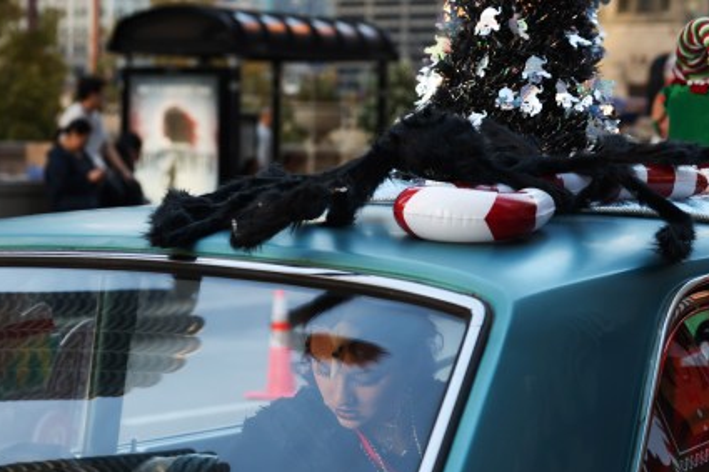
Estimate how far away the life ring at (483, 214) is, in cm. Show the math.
Endpoints: (392, 207), (553, 216)
Actual size: about 24.2 cm
Apparent size = sqrt((553 - 392)^2 + (216 - 207)^2) = 161 px
Focal length: about 1710 px
Distance from the camera = focal length * actual size / apparent size = 1710 * 24.2 / 161 = 257.0 cm
